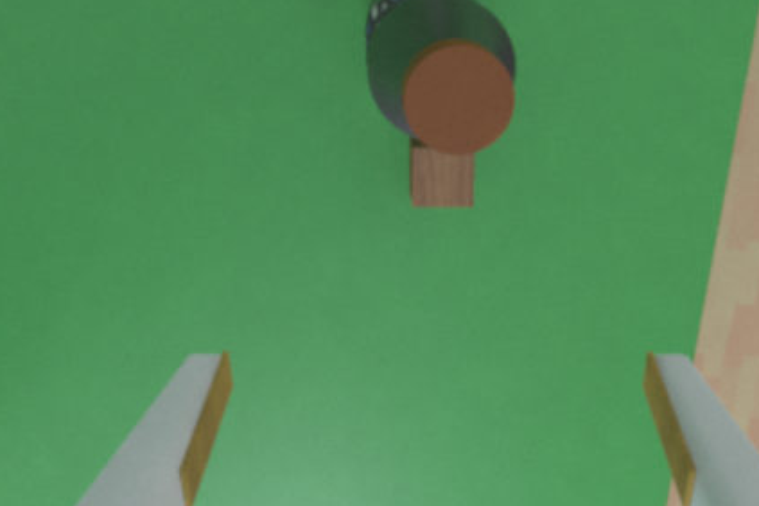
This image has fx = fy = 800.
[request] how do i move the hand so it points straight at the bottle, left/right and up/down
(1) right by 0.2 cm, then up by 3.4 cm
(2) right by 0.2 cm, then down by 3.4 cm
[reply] 1
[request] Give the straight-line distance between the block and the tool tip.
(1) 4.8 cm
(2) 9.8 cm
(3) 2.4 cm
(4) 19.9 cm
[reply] 4
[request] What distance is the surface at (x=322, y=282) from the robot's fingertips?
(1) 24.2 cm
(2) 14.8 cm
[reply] 1
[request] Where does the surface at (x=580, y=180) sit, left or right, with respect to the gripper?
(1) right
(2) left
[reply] 1
